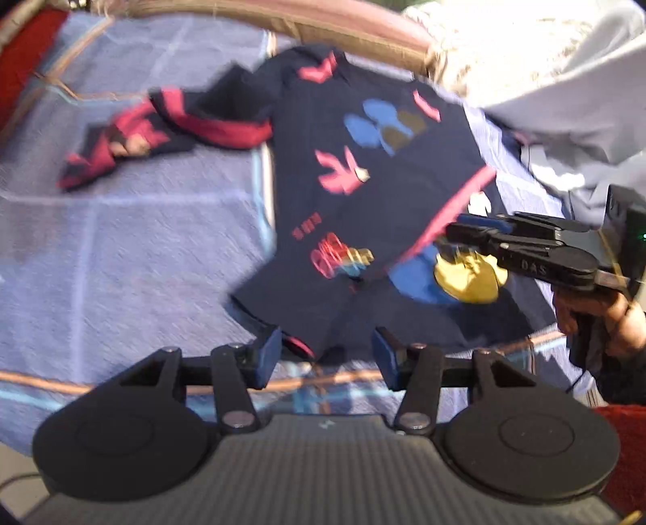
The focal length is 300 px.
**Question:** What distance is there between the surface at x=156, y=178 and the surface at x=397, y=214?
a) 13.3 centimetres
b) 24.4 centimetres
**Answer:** b)

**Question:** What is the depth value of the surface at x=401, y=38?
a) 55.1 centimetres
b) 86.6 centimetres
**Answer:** b)

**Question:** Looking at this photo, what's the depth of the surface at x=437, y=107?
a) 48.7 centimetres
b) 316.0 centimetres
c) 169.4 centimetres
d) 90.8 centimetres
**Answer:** a)

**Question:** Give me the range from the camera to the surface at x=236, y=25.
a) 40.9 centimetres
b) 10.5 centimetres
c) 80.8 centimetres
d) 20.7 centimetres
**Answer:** a)

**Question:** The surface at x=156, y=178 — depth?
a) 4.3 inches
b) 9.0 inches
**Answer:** b)

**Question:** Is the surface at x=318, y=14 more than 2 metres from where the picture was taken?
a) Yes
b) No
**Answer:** b)

